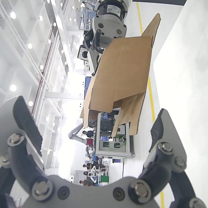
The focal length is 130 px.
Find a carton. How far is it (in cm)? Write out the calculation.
Pixel: (124, 71)
Edges: (98, 67), (148, 78)
Apparent size = √((148 − 98)² + (78 − 67)²) = 51 px
Real size ≈ 8.0 cm
Depth = focal length × real size ÷ apparent size = 130 × 8.0 ÷ 51 = 20.4 cm
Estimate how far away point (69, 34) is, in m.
7.04
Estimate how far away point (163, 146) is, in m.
0.08
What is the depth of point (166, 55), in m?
0.54
